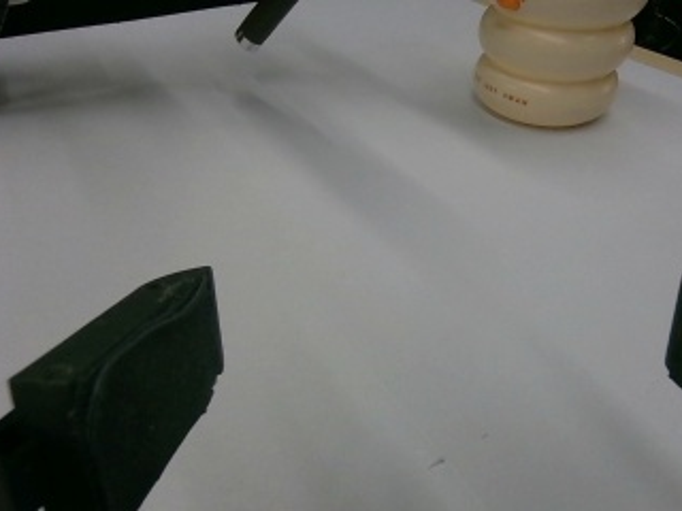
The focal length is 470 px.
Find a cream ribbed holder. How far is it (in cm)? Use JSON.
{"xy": [557, 43], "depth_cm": 28.1}
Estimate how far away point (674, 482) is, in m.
0.15
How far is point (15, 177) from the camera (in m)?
0.27
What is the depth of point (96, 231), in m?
0.23
